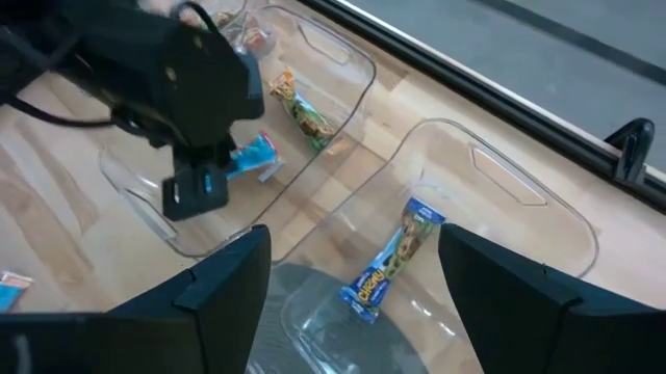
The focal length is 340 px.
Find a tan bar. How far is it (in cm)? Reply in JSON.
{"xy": [302, 116], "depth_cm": 41.4}
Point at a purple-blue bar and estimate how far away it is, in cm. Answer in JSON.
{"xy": [393, 260], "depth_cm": 33.7}
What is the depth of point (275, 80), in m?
0.44
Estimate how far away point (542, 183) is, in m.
0.37
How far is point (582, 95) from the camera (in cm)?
137.6
